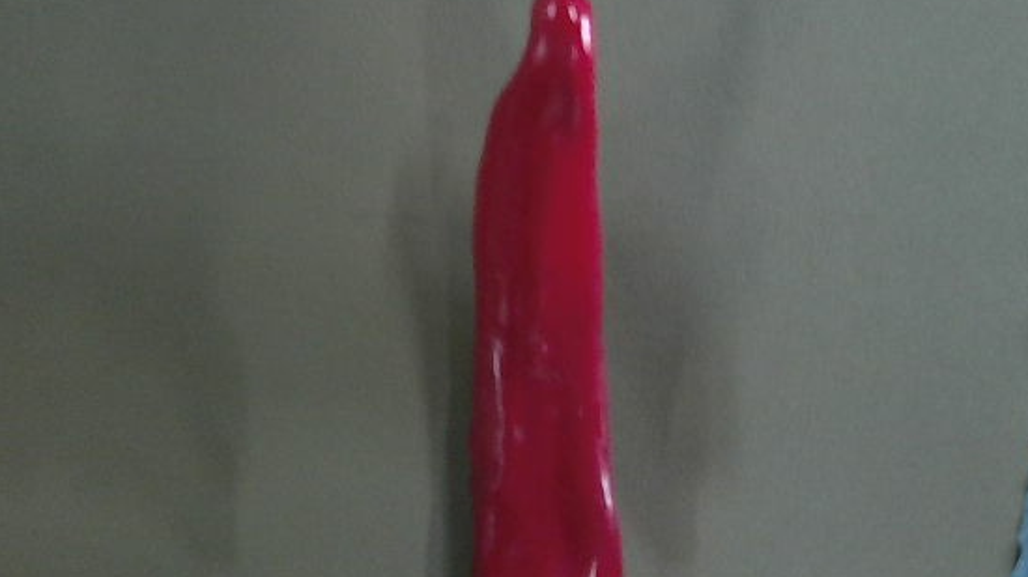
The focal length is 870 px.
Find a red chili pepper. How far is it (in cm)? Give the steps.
Location: (550, 549)
Edge pixels: (477, 321), (601, 314)
Span in pixels = √((601 - 477)² + (321 - 314)²) = 124 px
Real span ≈ 2.2 cm
Depth = focal length · real span / span in pixels = 870 · 2.2 / 124 = 15.4 cm
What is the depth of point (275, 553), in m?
0.18
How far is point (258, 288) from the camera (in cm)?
18.0
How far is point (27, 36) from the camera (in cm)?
18.0
